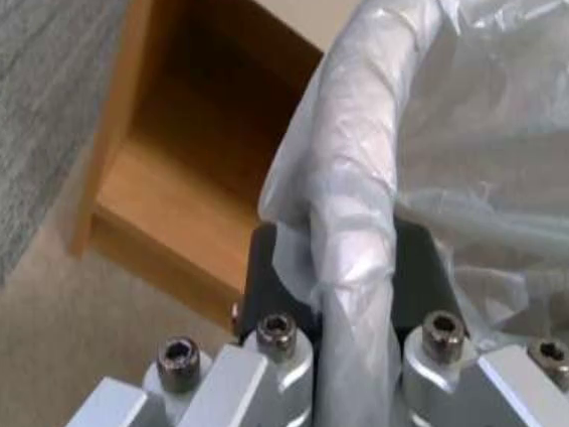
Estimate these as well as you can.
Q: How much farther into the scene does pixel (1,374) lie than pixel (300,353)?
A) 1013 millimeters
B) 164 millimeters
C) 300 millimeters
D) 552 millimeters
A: C
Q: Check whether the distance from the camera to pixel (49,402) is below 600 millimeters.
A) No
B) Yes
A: B
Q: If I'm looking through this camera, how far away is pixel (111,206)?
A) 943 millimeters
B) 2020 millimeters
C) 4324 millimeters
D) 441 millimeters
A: D
